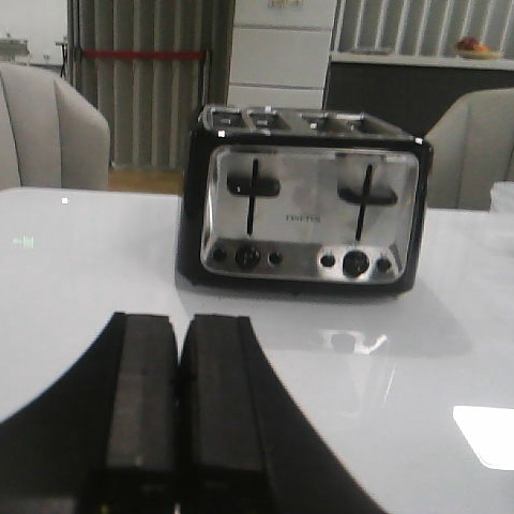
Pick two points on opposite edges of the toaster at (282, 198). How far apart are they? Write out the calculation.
True span ≈ 25.1 cm
Edges: (183, 191), (424, 209)
Span in pixels = √((424 - 183)² + (209 - 191)²) = 242 px
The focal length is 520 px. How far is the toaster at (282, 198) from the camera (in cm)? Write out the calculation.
Distance = focal length × true span / span in pixels = 520 × 25.1 / 242 = 53.9 cm
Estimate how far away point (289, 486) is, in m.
0.067
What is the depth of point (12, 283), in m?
0.588
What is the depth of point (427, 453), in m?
0.369
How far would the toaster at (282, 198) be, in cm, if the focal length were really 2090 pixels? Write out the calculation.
Distance = focal length × true span / span in pixels = 2090 × 25.1 / 242 = 216.8 cm
